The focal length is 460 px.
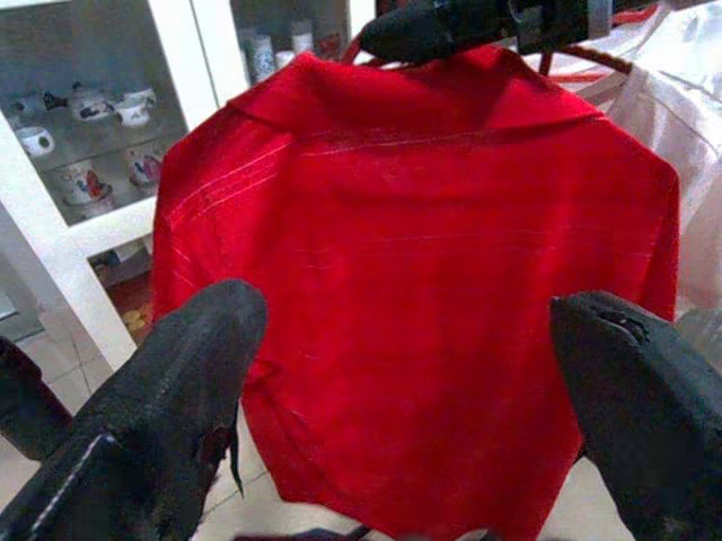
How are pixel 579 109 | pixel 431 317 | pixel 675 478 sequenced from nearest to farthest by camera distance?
pixel 675 478
pixel 579 109
pixel 431 317

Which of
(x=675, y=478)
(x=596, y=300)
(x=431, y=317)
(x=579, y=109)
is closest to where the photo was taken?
(x=675, y=478)

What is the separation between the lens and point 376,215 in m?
0.318

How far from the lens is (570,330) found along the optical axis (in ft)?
0.306

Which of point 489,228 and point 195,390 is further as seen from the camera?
point 489,228

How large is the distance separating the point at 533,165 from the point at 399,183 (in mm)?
83

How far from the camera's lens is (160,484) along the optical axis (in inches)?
2.54

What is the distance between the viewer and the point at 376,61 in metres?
0.272

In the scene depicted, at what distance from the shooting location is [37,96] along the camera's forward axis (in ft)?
2.646

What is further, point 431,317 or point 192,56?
point 192,56

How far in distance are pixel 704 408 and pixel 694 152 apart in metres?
0.308

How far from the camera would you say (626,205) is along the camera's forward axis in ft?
0.942

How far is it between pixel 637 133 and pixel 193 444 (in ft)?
1.128

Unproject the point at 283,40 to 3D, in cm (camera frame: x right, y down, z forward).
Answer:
(-16.3, -46.4, 91.2)

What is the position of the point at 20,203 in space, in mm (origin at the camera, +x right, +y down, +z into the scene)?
(-513, -103, 679)

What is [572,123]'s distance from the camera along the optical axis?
27.2cm

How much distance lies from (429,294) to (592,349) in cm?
26.3

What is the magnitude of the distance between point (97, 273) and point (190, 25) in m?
0.455

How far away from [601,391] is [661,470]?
0.017 m

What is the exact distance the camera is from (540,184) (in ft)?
0.948

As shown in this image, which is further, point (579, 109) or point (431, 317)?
point (431, 317)

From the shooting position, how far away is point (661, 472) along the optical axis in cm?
6.6

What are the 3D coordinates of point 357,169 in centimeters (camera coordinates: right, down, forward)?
(-0.6, -6.7, 30.0)
